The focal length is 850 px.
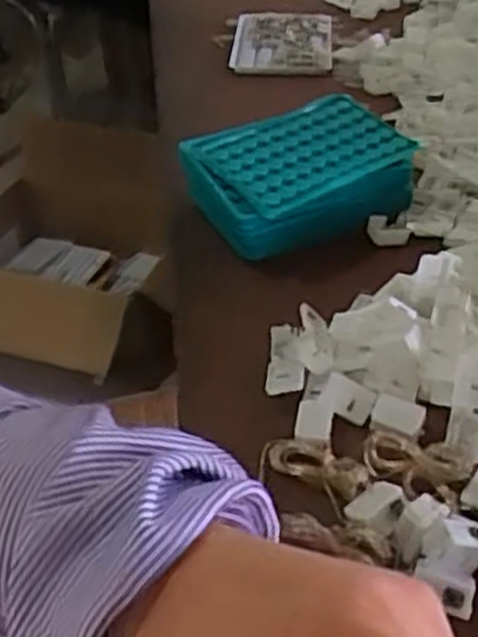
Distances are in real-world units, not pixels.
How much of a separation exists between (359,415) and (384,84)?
41.6cm

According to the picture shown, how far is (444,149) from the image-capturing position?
64.7 cm

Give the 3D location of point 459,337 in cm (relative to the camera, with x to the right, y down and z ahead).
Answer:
(11.7, 1.0, 44.7)

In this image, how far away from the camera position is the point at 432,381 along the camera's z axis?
440 mm

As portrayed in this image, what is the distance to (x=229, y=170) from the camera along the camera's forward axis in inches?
22.23

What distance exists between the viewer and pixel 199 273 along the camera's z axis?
1.684 metres

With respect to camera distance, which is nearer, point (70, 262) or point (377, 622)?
point (377, 622)

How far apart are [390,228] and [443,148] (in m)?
0.120

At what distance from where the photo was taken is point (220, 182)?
22.01 inches

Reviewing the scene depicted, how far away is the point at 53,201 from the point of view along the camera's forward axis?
72.77 inches

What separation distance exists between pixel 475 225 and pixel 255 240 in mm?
146

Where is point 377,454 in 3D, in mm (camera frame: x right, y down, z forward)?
(68, 66, 416)

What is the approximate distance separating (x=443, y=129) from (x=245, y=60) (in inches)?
10.29

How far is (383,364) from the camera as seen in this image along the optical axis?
45.7 cm

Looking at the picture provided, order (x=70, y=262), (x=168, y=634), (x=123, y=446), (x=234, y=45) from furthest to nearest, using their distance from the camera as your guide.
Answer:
(x=70, y=262) → (x=234, y=45) → (x=123, y=446) → (x=168, y=634)

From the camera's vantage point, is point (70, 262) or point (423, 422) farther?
point (70, 262)

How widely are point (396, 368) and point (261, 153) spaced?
0.195 m

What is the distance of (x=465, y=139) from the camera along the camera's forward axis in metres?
0.647

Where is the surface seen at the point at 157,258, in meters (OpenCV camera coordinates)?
(-0.163, -0.122, 1.720)

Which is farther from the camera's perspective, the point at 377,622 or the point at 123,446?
the point at 123,446

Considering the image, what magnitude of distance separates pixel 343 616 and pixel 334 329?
0.290 metres

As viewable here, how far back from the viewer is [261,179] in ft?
1.814

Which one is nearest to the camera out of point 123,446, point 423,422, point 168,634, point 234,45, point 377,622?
point 377,622
